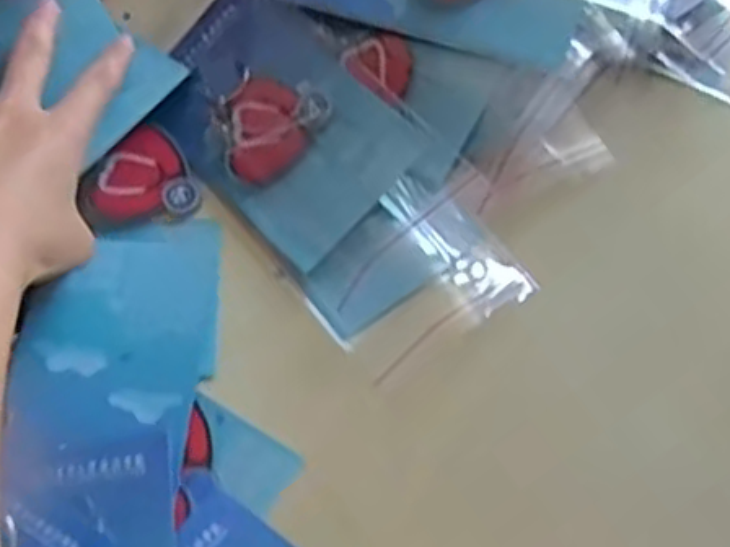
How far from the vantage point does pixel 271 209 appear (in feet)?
1.428

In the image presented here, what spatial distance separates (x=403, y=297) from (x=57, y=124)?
0.535 feet

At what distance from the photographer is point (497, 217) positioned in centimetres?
43.4

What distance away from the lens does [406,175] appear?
432 mm

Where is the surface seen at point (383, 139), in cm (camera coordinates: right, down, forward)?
(0.8, -5.9, 43.3)

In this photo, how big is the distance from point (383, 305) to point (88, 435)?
13.8 cm

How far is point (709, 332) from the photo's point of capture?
43.0 cm

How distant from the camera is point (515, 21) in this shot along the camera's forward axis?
44.1cm

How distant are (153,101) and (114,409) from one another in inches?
6.06

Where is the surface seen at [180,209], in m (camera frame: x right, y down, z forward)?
(-0.086, -0.029, 0.439)

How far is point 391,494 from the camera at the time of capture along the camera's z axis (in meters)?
0.396

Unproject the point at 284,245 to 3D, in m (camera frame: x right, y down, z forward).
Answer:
(-0.037, -0.012, 0.430)

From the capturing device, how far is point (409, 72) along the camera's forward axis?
1.445ft

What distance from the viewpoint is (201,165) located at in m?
0.448

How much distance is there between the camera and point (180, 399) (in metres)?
0.390

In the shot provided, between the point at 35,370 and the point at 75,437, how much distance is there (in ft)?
0.126

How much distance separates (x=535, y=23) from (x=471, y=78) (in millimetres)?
38

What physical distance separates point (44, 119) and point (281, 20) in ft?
0.412
